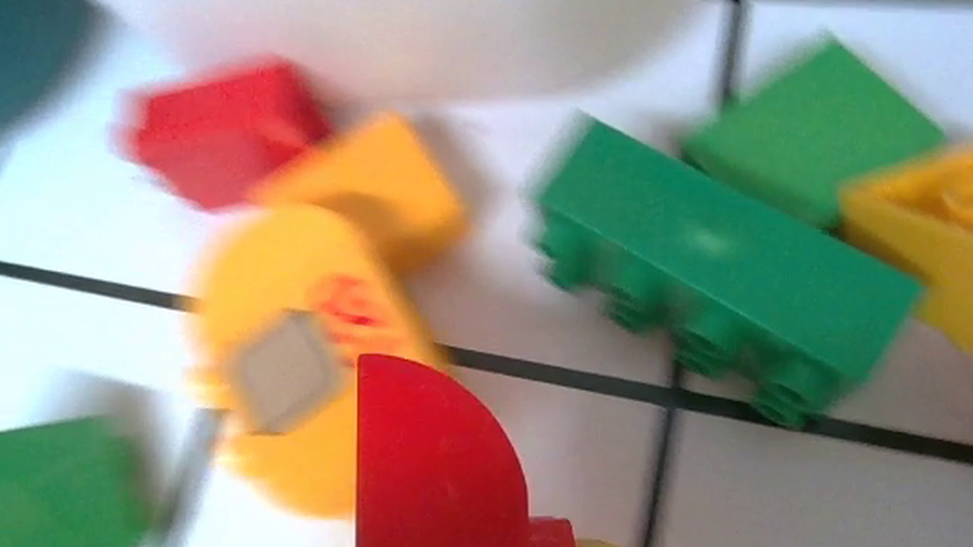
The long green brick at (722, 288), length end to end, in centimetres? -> ~6 centimetres
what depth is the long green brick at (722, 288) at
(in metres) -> ~0.12 metres
